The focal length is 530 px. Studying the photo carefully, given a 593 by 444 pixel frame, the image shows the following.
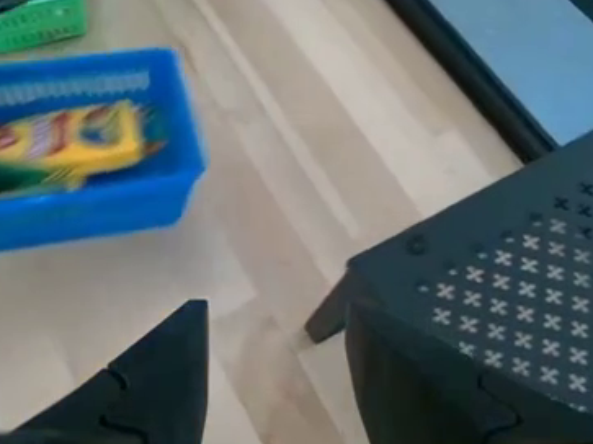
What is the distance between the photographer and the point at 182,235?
15.30 inches

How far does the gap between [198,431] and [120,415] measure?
32 mm

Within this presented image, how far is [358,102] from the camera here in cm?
45.7

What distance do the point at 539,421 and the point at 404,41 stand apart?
469mm

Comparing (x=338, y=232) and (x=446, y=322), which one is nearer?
(x=446, y=322)

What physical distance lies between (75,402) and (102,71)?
277 millimetres

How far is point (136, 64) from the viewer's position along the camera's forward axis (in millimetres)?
306

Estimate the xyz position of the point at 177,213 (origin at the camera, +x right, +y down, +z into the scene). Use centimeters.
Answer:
(-7.6, -0.6, 33.0)

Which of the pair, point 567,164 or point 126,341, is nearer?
point 567,164

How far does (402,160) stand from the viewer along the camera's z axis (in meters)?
0.439

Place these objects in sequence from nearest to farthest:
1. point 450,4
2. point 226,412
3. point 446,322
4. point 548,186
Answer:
1. point 446,322
2. point 548,186
3. point 226,412
4. point 450,4

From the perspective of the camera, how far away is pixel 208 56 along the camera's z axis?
459 mm

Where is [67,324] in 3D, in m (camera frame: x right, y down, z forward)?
(-0.159, 0.071, 0.351)

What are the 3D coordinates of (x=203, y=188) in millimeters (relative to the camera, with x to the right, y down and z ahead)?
(-73, -26, 407)

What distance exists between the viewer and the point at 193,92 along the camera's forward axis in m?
0.442

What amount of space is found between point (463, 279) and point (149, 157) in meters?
0.194

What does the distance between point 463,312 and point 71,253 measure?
27.4 cm

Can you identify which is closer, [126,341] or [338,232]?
[126,341]

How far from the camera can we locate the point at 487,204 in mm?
252

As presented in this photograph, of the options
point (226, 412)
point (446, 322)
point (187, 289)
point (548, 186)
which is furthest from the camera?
point (187, 289)

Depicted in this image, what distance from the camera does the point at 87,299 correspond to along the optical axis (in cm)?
36.0

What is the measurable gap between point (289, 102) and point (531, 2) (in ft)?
5.238

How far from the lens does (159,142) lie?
31.6cm
